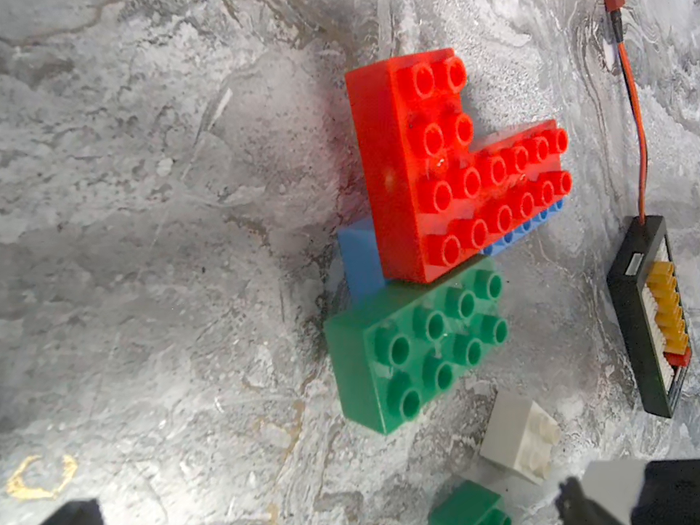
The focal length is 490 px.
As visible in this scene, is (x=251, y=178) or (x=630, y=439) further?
(x=630, y=439)

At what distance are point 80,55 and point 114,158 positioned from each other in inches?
0.94

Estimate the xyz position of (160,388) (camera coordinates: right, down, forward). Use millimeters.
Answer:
(-53, 32, 134)

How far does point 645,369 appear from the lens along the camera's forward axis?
1.236 feet

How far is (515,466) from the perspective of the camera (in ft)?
0.766

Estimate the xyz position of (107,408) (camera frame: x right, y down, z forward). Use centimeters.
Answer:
(-6.3, 3.5, 12.4)

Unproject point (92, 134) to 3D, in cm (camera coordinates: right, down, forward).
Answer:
(-6.4, -3.0, 11.8)

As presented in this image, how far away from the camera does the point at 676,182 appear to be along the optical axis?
0.434 meters

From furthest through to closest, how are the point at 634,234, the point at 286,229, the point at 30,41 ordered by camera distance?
the point at 634,234, the point at 286,229, the point at 30,41

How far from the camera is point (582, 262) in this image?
31.4 cm

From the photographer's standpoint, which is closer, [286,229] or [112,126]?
[112,126]

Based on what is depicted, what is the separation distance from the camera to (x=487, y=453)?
0.803ft

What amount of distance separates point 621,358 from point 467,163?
27.9 cm

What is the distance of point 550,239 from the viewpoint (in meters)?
0.283

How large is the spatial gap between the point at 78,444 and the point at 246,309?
5.5 cm

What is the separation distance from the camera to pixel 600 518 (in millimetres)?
90

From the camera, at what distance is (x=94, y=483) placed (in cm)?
12.3

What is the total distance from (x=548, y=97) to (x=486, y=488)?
0.654 feet

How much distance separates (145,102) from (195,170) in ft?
0.068

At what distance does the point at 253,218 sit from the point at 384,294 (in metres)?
0.047

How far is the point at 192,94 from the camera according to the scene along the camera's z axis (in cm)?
13.5

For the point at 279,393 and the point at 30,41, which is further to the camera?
the point at 279,393

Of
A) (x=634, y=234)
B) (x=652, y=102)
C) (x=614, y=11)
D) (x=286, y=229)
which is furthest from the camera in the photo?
(x=652, y=102)
